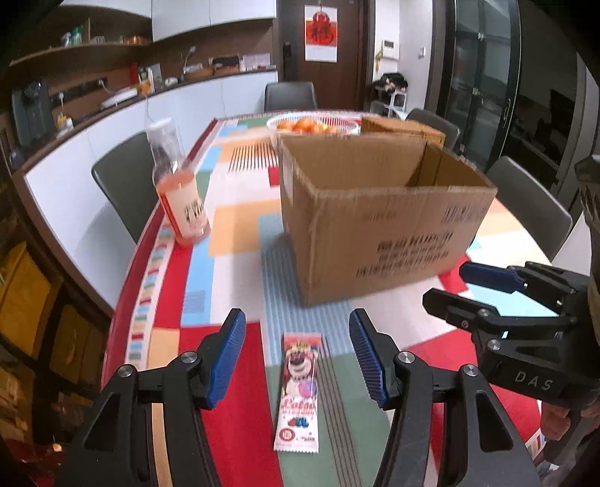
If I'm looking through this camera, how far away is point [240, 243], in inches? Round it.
Somewhere near 13 inches.

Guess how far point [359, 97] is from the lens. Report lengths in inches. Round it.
About 80 inches.

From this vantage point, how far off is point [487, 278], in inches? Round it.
I'd say 5 inches.

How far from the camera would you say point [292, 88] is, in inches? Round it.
Its depth is about 55 inches.

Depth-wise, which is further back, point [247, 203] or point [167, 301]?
Point [247, 203], I'd say.

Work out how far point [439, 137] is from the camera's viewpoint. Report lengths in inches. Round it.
It's 22 inches away.

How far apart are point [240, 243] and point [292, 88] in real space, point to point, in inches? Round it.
Straight line: 63 inches.

